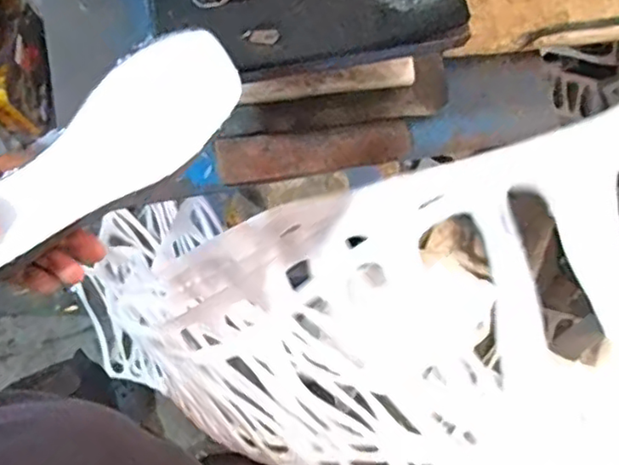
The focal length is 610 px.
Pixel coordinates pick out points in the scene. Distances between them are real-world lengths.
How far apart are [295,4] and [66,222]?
0.256 metres

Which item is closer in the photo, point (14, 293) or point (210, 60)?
point (210, 60)

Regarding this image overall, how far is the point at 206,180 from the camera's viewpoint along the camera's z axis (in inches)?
23.43

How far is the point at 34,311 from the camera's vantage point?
127.7 centimetres

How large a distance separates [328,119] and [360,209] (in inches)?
5.70

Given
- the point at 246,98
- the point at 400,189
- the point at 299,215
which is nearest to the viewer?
the point at 400,189

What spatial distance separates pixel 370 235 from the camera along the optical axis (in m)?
0.477

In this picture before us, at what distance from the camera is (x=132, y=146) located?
14.72 inches

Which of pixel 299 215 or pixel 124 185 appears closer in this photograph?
pixel 124 185

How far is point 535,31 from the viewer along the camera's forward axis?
637 millimetres

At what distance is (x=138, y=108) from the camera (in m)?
0.376

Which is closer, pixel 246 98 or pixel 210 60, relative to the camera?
pixel 210 60

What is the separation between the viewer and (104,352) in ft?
4.131

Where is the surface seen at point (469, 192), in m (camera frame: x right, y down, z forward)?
(0.113, -0.029, 0.442)

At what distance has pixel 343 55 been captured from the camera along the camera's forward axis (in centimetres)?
49.3

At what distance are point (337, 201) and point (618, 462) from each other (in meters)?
0.892

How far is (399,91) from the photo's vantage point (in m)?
0.610

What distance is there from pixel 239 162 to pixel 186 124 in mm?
212

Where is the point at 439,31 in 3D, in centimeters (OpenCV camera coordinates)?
(10.3, -15.9, 49.3)

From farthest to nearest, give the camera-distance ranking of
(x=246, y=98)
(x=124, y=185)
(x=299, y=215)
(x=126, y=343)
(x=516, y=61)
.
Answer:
(x=126, y=343), (x=516, y=61), (x=246, y=98), (x=299, y=215), (x=124, y=185)

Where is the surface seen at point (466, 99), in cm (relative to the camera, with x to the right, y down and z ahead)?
(15.8, -13.4, 62.9)

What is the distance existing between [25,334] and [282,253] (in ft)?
3.174

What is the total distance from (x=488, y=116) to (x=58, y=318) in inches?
39.85
